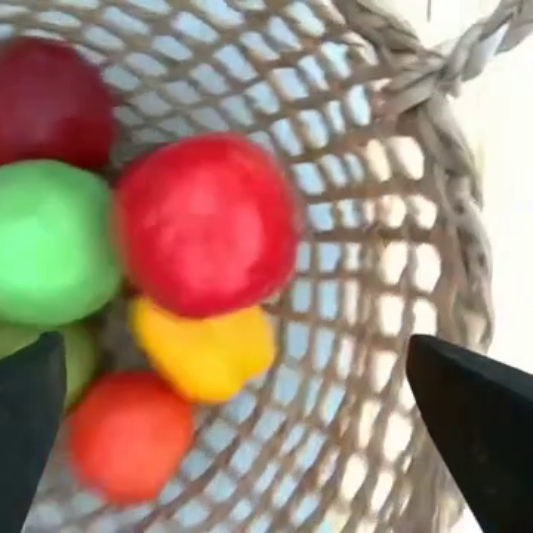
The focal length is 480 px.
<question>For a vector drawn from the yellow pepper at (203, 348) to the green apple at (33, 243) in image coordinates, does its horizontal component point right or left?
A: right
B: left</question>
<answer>B</answer>
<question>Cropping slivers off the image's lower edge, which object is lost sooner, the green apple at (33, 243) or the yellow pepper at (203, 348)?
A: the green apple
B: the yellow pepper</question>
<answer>B</answer>
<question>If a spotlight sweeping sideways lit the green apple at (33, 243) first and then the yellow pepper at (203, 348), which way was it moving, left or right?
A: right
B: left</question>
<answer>A</answer>
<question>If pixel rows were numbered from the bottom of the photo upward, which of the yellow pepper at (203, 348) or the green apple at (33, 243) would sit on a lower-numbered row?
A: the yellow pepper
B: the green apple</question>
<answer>A</answer>
